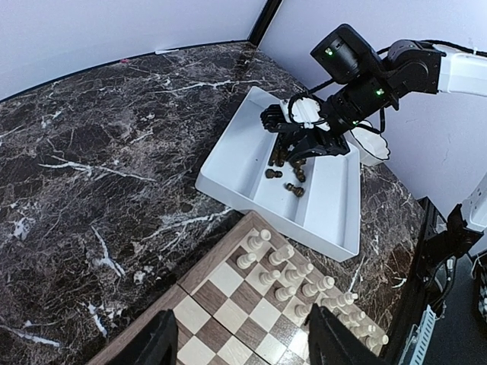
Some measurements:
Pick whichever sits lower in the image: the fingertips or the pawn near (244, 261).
The fingertips.

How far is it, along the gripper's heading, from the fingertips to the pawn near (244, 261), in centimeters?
16.2

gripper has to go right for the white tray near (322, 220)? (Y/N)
Y.

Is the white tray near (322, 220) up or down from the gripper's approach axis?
down

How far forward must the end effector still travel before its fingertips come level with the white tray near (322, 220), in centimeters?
29.1

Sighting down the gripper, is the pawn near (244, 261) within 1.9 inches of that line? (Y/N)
N.

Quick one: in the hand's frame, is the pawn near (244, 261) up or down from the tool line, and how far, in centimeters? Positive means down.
10.9

